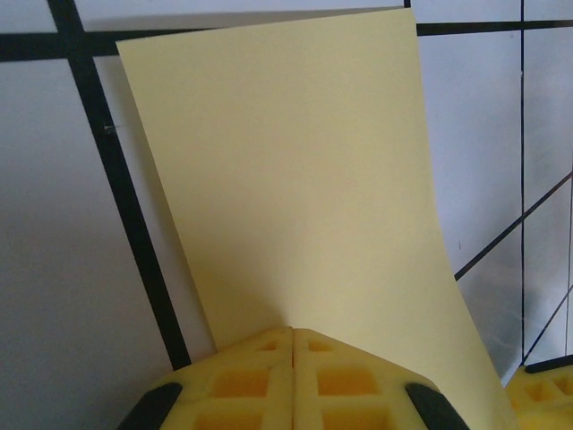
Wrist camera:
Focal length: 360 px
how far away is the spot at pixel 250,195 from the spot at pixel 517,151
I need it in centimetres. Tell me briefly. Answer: My estimate is 16.9 centimetres.
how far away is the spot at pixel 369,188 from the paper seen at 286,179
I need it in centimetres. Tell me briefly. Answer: My estimate is 3.3 centimetres.
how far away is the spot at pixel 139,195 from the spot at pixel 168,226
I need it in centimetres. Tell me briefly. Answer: My estimate is 0.8 centimetres.
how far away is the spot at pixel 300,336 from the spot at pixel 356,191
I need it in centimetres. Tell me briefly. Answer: My estimate is 4.6 centimetres.
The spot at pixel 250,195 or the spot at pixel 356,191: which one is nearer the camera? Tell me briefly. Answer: Looks like the spot at pixel 250,195.
